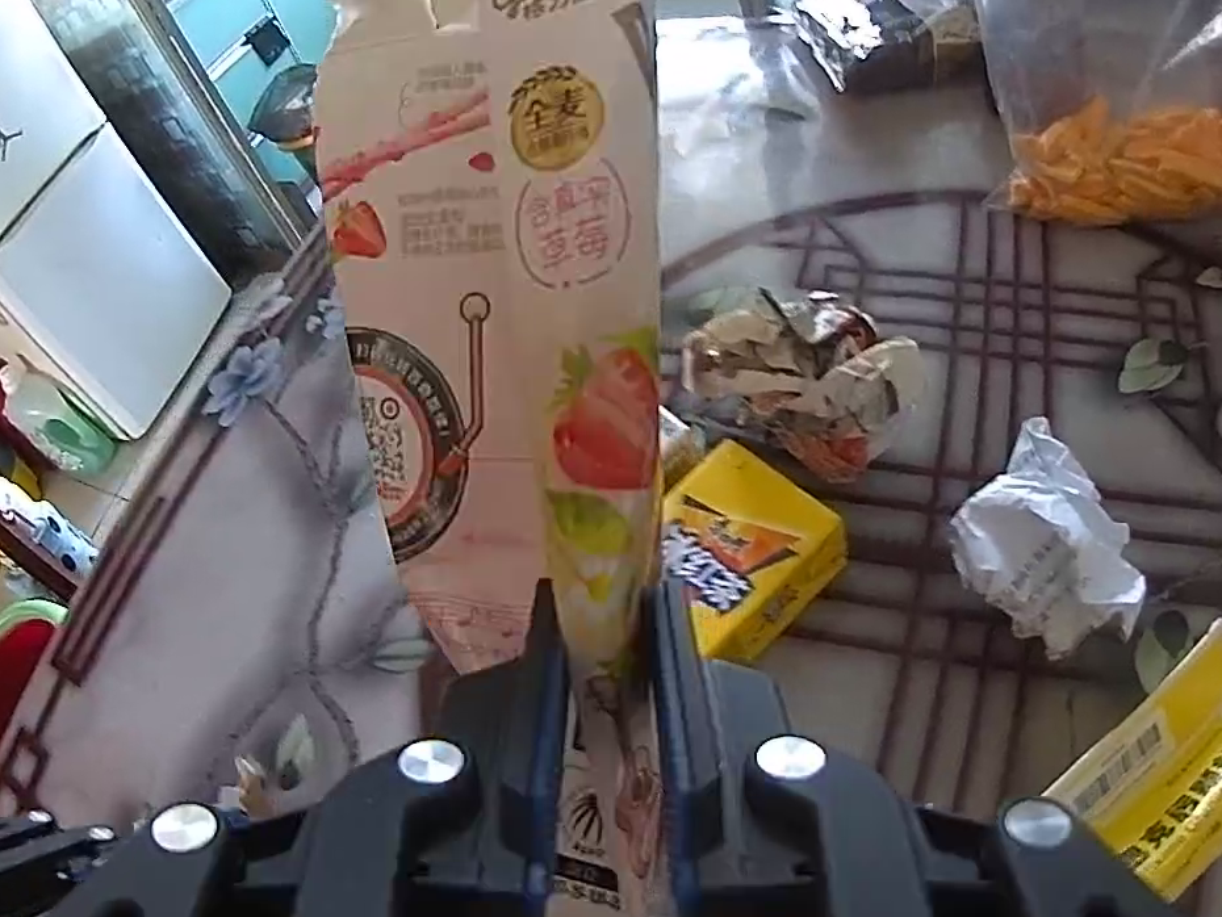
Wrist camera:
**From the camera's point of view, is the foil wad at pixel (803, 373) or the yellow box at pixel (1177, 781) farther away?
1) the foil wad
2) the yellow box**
1

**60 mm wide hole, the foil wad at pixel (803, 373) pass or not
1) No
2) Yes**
1

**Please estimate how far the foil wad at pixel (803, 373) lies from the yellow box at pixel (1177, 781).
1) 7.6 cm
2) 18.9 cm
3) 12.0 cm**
2

